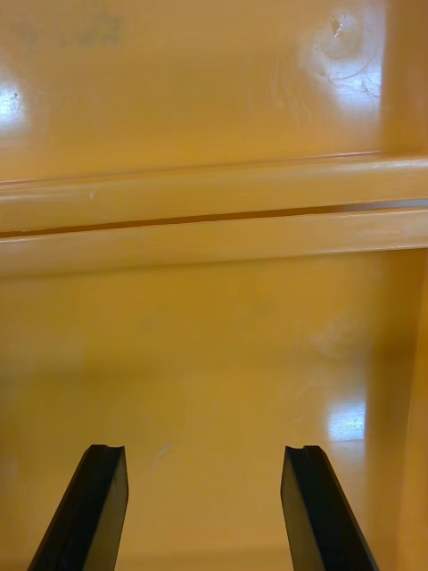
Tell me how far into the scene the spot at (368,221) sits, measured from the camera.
0.127 m
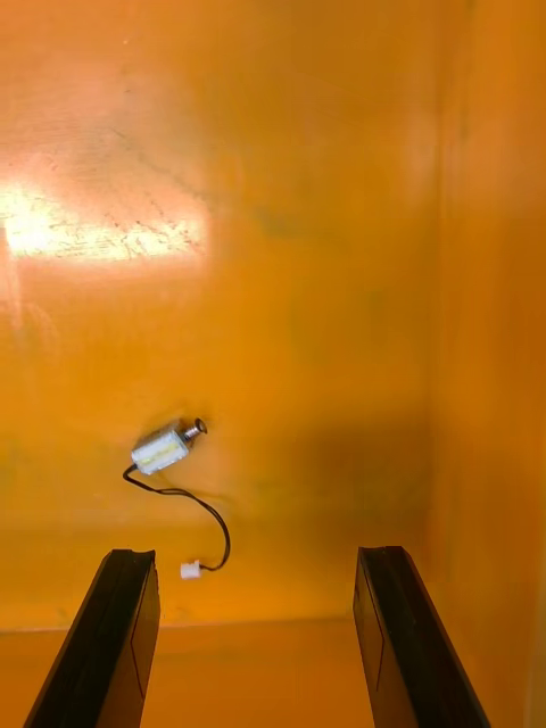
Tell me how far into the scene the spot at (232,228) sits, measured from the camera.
0.152 m
